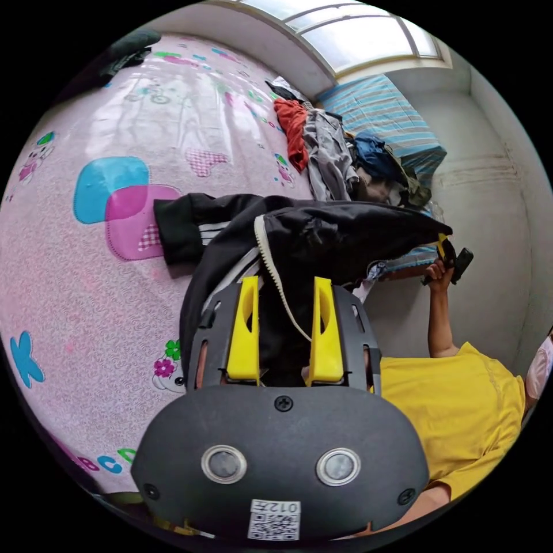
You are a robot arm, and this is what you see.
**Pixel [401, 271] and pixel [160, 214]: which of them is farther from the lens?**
pixel [401, 271]

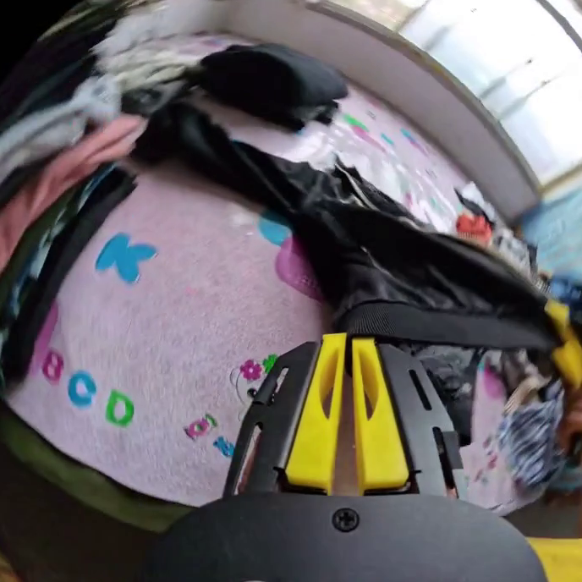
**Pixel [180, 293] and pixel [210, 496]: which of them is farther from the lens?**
pixel [180, 293]

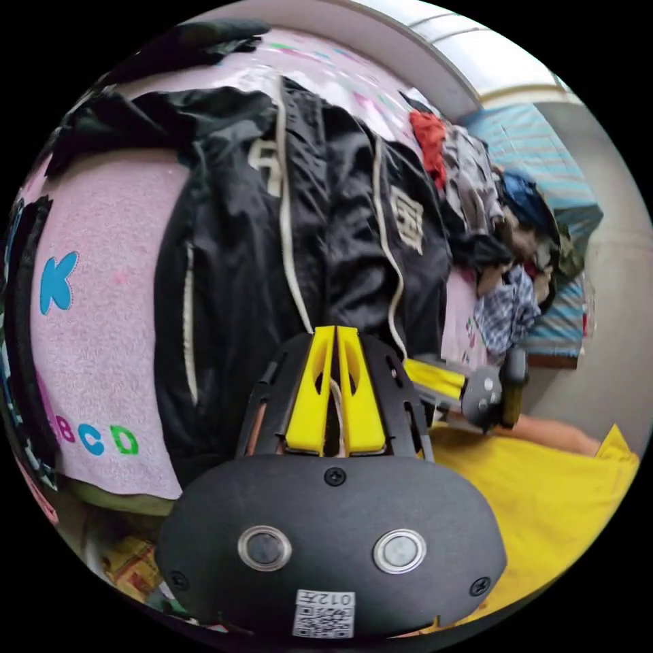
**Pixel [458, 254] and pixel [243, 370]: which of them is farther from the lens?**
pixel [458, 254]

